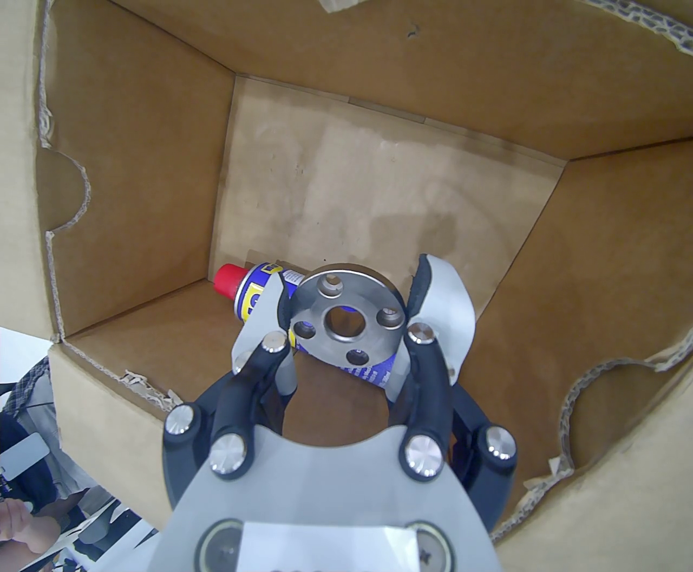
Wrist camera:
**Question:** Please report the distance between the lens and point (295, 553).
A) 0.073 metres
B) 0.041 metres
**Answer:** B) 0.041 metres

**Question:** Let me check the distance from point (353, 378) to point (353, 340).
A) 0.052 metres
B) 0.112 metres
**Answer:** B) 0.112 metres

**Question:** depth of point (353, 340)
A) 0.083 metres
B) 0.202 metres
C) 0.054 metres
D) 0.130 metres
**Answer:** D) 0.130 metres

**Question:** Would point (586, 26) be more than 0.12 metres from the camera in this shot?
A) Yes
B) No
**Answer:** B) No

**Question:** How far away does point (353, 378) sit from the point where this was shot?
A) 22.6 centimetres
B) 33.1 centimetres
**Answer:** A) 22.6 centimetres

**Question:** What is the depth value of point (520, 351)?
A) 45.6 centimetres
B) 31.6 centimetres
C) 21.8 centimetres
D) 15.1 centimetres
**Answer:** D) 15.1 centimetres

